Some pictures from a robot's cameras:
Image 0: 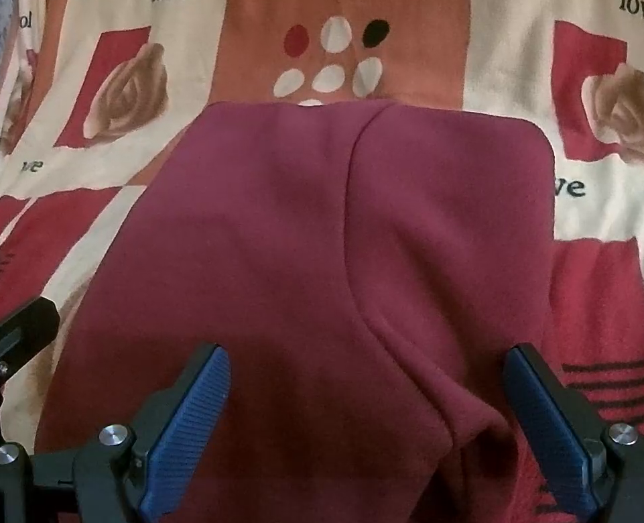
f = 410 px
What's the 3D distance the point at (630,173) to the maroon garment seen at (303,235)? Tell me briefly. My estimate is 24.1 cm.
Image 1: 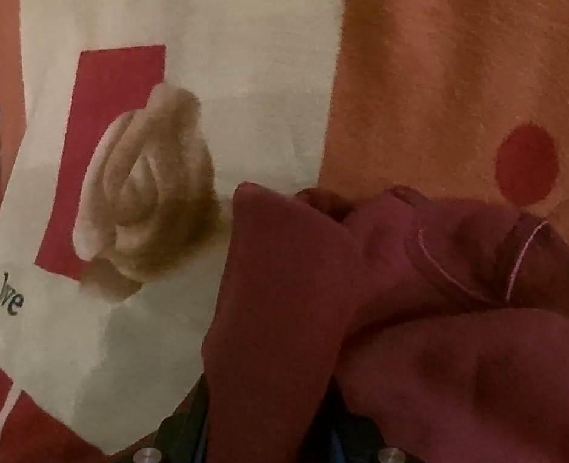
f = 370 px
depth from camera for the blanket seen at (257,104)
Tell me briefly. The depth is 17.0 cm.
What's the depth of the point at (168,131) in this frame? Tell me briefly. About 19.1 cm from the camera.
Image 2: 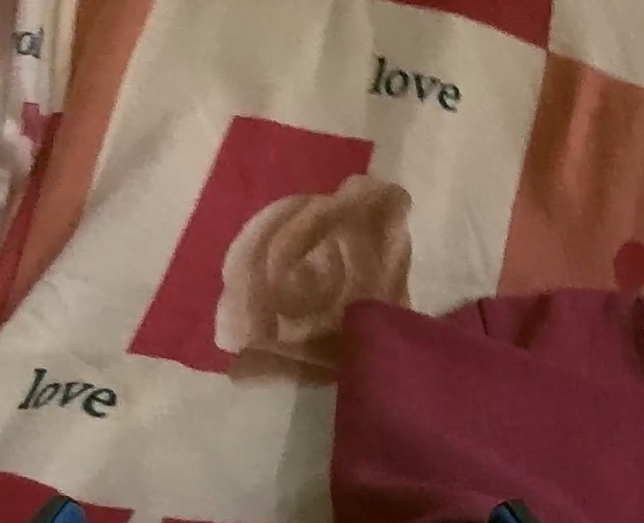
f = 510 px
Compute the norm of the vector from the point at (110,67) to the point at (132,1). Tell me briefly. Estimated: 5.2 cm.
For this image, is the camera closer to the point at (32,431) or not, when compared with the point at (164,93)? Yes
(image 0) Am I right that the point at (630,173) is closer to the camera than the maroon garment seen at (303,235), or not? No
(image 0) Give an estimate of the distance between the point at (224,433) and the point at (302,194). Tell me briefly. It's about 9.7 cm.
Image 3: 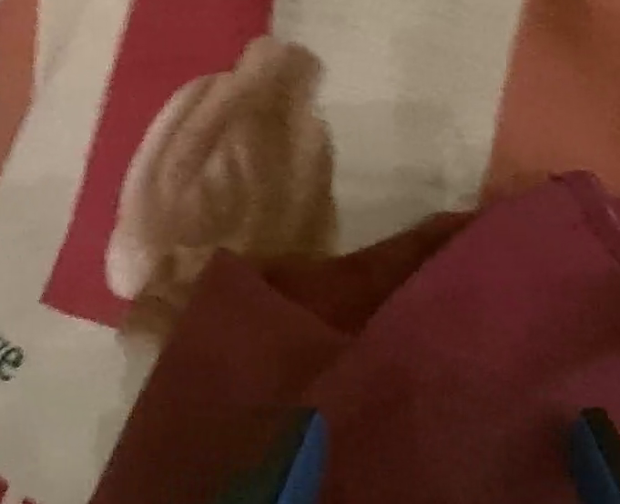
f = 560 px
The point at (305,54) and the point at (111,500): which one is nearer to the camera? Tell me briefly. The nearer one is the point at (111,500).
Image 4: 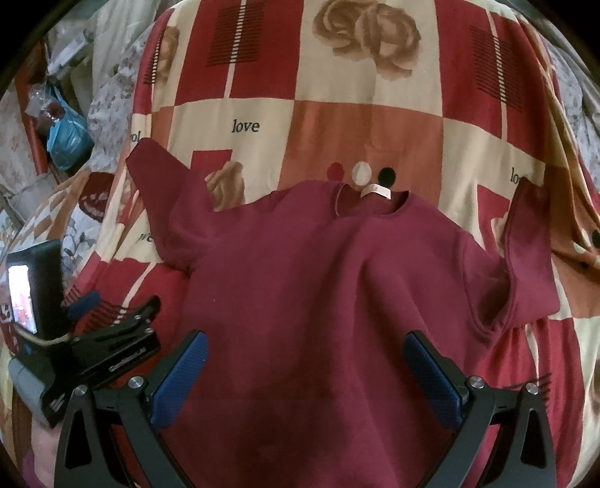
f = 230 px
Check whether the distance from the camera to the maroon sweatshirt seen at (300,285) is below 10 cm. No
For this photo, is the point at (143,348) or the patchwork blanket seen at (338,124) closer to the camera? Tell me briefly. The point at (143,348).
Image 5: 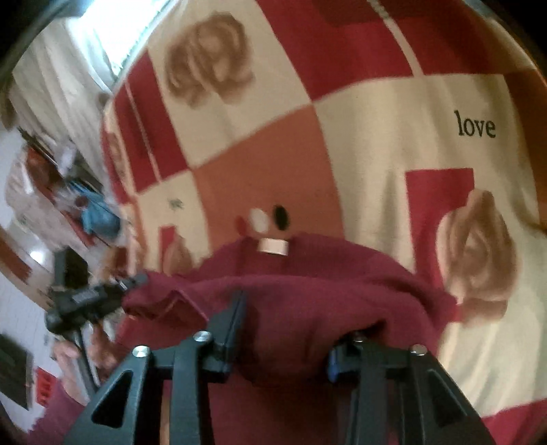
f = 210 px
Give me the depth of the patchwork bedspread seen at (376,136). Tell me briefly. Its depth is about 17.4 cm.
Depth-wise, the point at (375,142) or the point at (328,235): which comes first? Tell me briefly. The closer one is the point at (375,142).
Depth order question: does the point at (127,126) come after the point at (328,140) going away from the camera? Yes
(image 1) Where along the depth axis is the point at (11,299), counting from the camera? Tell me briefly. Somewhere near 22.0 cm.
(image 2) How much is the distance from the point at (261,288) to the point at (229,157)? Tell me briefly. They're about 8.2 cm apart.
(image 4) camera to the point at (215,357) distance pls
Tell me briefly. Roughly 18.1 cm.
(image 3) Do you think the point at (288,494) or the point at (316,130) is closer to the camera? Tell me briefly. The point at (288,494), I think.
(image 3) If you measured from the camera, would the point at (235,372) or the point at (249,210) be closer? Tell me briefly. Should be the point at (235,372).
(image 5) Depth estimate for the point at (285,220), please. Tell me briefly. That's 27.6 cm.
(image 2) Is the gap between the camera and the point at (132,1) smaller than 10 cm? No
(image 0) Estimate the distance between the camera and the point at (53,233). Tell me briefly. 28.8 cm, roughly.
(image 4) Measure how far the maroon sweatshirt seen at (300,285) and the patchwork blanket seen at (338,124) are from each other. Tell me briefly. Roughly 26.3 cm in a straight line.
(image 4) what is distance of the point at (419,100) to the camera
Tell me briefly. Depth: 25.9 cm.
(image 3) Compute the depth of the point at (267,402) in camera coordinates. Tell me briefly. Maybe 15.8 cm.
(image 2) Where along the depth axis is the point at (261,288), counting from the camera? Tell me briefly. I'd estimate 26.6 cm.
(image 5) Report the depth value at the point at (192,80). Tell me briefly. It's roughly 24.1 cm from the lens.
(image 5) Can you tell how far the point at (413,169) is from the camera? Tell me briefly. I'd estimate 16.7 cm.
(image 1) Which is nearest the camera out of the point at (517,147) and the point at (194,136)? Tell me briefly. Going with the point at (517,147).
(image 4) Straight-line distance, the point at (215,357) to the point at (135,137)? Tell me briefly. Around 48.6 cm.
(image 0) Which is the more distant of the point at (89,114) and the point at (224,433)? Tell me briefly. That would be the point at (89,114).
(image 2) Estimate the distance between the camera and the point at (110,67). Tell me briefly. I'd say 29.5 cm.
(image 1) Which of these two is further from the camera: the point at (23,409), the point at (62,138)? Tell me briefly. The point at (62,138) is deeper.
